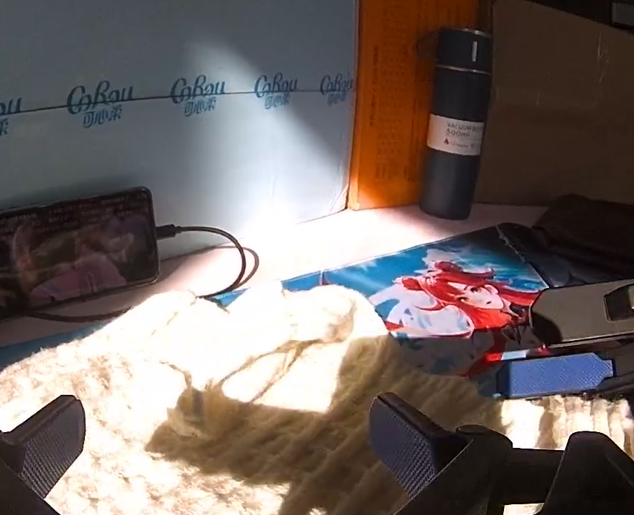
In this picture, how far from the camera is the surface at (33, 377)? 22.3 cm.
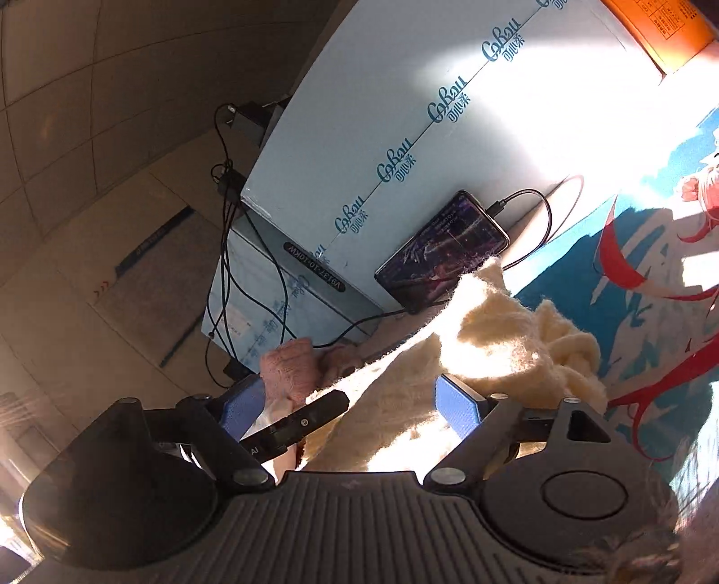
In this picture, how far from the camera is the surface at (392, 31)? 24.1 cm.
